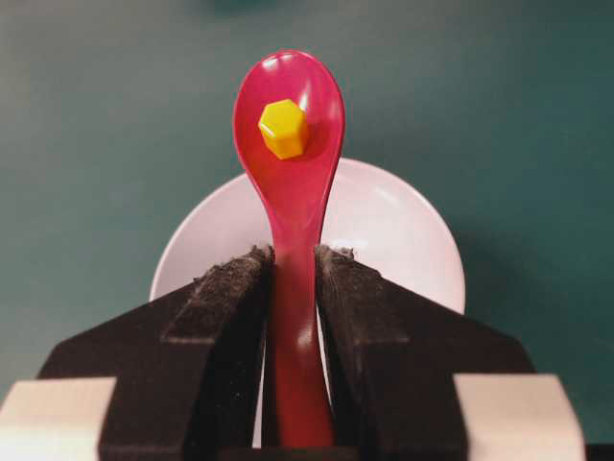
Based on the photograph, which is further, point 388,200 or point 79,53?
point 79,53

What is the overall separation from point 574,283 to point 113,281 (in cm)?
27.7

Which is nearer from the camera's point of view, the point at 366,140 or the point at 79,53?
the point at 366,140

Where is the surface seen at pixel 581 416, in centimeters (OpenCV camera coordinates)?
(13.7, 8.7, 30.7)

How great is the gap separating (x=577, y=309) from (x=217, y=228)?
0.657 ft

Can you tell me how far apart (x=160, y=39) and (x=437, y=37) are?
0.22m

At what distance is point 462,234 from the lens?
371 millimetres

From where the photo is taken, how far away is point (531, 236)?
0.36m

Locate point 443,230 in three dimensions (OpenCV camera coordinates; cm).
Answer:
(6.7, -0.4, 29.8)

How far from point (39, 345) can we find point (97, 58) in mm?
251

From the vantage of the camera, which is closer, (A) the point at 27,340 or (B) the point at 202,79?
(A) the point at 27,340

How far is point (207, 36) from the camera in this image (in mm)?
504

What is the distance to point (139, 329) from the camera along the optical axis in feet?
0.29

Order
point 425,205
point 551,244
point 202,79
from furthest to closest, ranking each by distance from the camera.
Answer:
point 202,79 > point 551,244 > point 425,205

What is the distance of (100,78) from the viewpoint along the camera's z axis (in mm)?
502

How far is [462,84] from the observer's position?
429 mm

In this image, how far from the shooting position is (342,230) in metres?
0.37

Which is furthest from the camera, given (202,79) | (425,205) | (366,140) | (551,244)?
(202,79)

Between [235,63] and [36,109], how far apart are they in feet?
0.54

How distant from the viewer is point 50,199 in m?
0.45

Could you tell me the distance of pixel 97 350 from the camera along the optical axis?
0.08m

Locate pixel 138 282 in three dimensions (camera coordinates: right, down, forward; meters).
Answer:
(-0.105, 0.028, 0.397)

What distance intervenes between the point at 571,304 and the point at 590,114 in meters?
0.14
